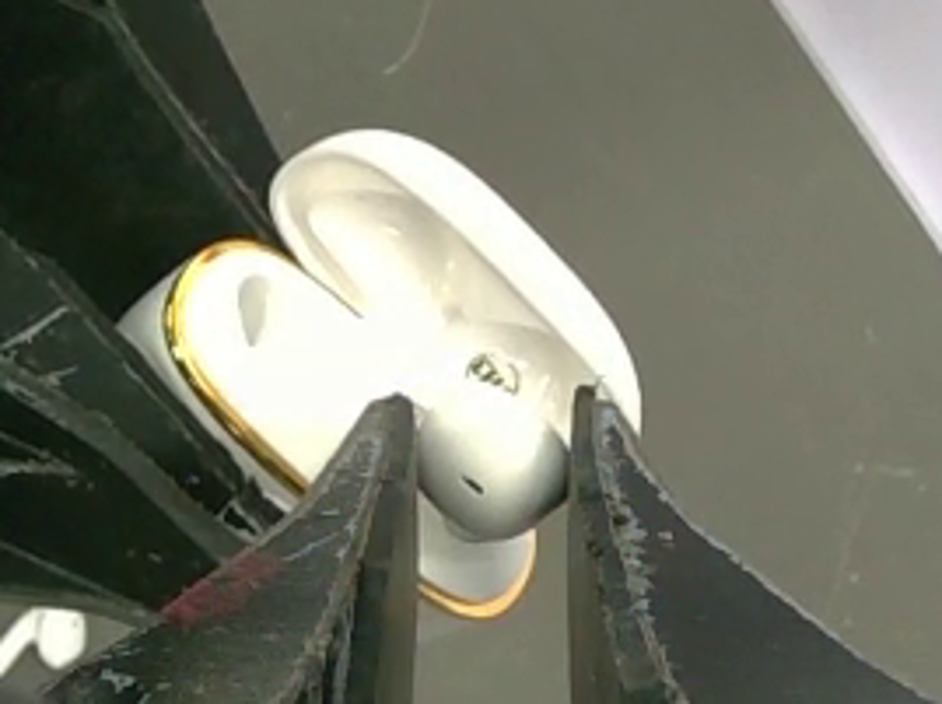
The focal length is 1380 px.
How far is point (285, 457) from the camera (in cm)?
14.8
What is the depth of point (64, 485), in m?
0.147
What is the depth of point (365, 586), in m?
0.096
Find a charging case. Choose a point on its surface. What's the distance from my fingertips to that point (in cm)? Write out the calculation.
Where the fingertips would meet: at (500, 432), depth: about 14.9 cm
Charging case: at (421, 285), depth: about 16.2 cm
Forward = object depth - fingertip depth = 16.2 - 14.9 = 1.3 cm
Right of the fingertips: about -1.0 cm
Down from the fingertips: about -1.5 cm
Distance = sqrt(forward^2 + right^2 + down^2) = sqrt(1.3^2 + (-1.0)^2 + (-1.5)^2) = 2.2 cm
